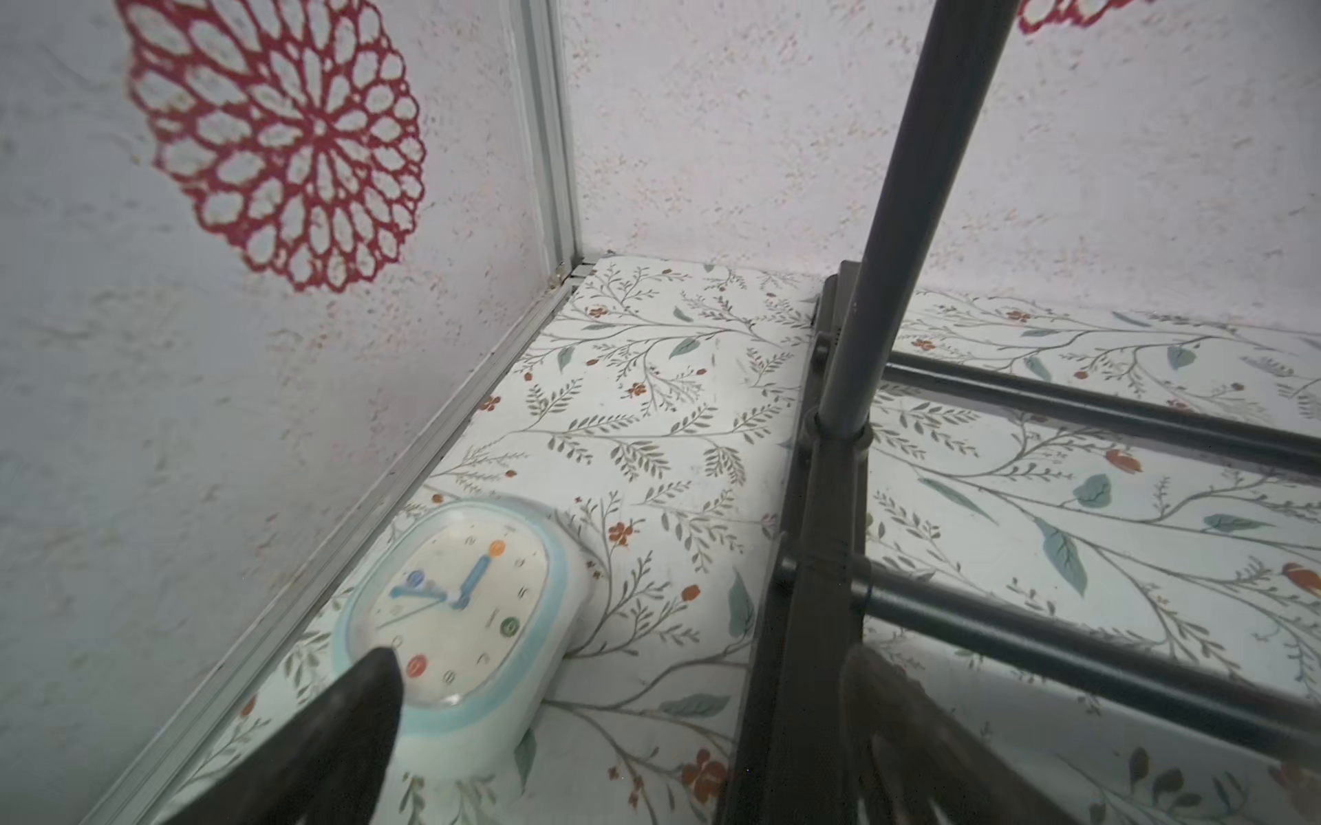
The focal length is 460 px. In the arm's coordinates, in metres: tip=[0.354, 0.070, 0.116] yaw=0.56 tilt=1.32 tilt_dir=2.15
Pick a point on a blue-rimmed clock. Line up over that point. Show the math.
Blue-rimmed clock: at (457, 607)
Where the gripper would land: (650, 798)
Gap right in the image ≈ -0.081 m
Gap up in the image ≈ 0.060 m
Image right, in the arm's axes = (cos(yaw), sin(yaw)) = (cos(0.56), sin(0.56)) = (0.847, 0.531)
Image up, in the arm's axes = (-sin(yaw), cos(yaw)) = (-0.531, 0.847)
Move = gap right × image right + gap up × image up = -0.081 × (0.847, 0.531) + 0.060 × (-0.531, 0.847) = (-0.100, 0.008) m
New position = tip + move = (0.354, 0.070) + (-0.100, 0.008) = (0.254, 0.078) m
Distance to move = √((-0.100)² + 0.008²) = 0.100 m
Lined up to begin with (within 0.02 m)? 0.100 ≥ 0.02, so no
